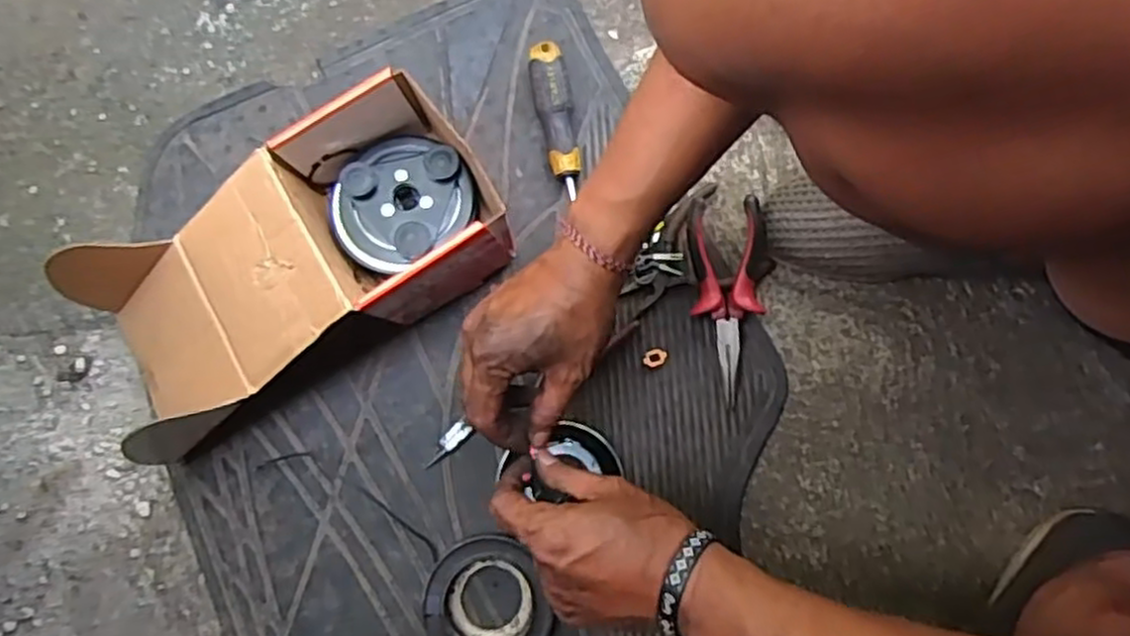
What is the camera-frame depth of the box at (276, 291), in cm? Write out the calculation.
Edge pixels: (121, 446), (508, 230)
Real size parallel to the image plane: about 32.9 cm
Apparent size = sqrt((508 - 121)^2 + (446 - 230)^2) = 443 px
Focal length: about 750 px
Depth = focal length * real size / apparent size = 750 * 32.9 / 443 = 55.7 cm
